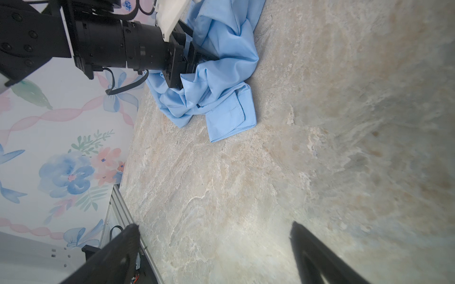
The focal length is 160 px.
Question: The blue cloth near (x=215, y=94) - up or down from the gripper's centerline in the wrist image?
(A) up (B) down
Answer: A

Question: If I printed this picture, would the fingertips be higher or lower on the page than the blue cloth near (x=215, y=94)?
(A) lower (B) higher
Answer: A

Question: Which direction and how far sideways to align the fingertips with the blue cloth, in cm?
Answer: right by 0.2 cm

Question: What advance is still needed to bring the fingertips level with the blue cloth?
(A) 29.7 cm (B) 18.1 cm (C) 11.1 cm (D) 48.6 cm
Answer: B

